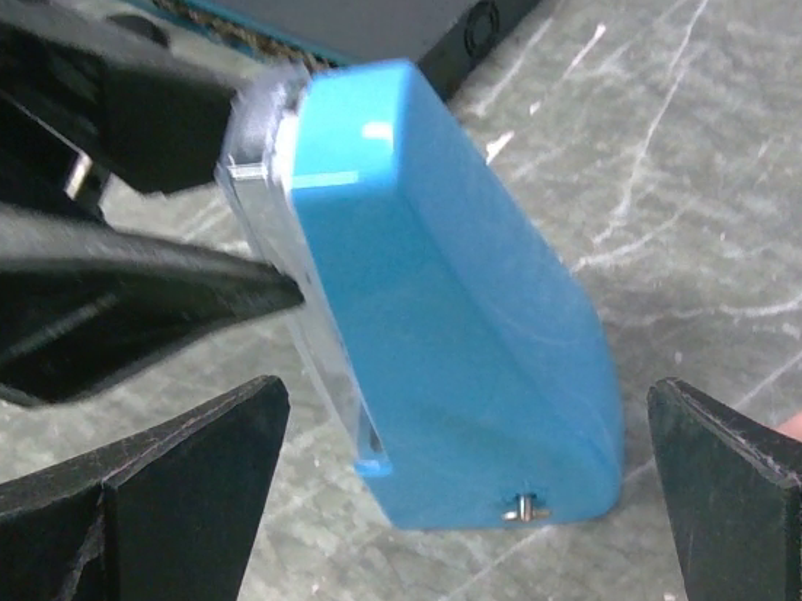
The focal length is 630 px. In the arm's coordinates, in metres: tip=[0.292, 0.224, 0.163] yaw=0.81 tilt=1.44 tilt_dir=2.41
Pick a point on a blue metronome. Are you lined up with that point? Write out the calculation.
Blue metronome: pixel (446, 328)
Spot straight below the gripper: (542, 526)
Error right in the picture ≈ -0.007 m
Error up in the picture ≈ 0.020 m
Picture right, in the arm's axes = (cos(yaw), sin(yaw)) = (cos(0.81), sin(0.81)) = (0.689, 0.724)
Picture up, in the arm's axes = (-sin(yaw), cos(yaw)) = (-0.724, 0.689)
Move = error right · picture right + error up · picture up = -0.007 · (0.689, 0.724) + 0.020 · (-0.724, 0.689) = (-0.019, 0.009) m
Goal = tip + move = (0.292, 0.224) + (-0.019, 0.009) = (0.273, 0.233) m
Distance to move = √((-0.019)² + 0.009²) = 0.021 m
Lined up (within 0.02 m)? 0.021 ≥ 0.02, so no
